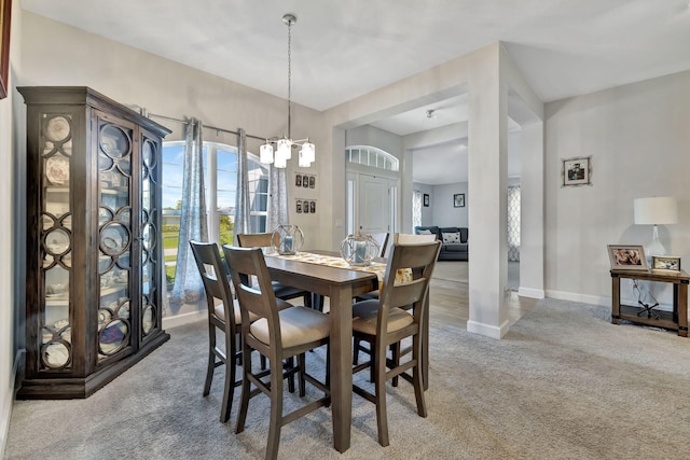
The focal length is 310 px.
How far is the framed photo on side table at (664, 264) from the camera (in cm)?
311.9
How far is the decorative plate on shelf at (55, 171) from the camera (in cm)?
198.6
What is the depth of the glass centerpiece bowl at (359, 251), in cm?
198.1
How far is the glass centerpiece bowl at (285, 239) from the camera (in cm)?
251.6
